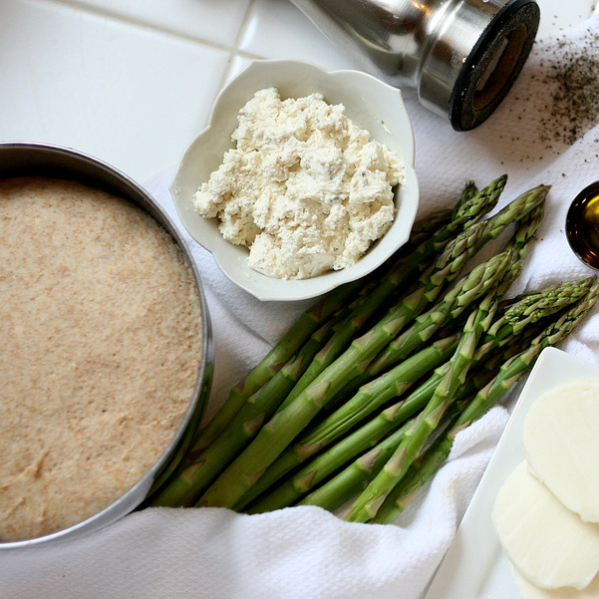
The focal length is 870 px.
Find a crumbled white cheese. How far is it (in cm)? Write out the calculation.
Location: (300, 187)
Edge pixels: (220, 165), (394, 209)
Size in the image = sqrt((394 - 220)^2 + (209 - 165)^2) = 179 px
Real size: about 7.2 cm
Distance = focal length * real size / size in the image = 870 * 7.2 / 179 = 35.0 cm
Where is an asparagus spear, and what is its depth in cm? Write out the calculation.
Location: (376, 426)
Edge pixels: (235, 506), (588, 285)
Size in the image = sqrt((588 - 235)^2 + (506 - 285)^2) = 416 px
Real size: about 17.9 cm
Distance = focal length * real size / size in the image = 870 * 17.9 / 416 = 37.4 cm
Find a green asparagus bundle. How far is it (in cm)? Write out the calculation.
Location: (386, 371)
Edge pixels: (150, 502), (545, 195)
Size in the image = sqrt((545 - 150)^2 + (502 - 195)^2) = 500 px
Real size: about 21.6 cm
Distance = focal length * real size / size in the image = 870 * 21.6 / 500 = 37.6 cm
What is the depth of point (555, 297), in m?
0.381
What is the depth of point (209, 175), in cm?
36.0
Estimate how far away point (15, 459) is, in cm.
30.9
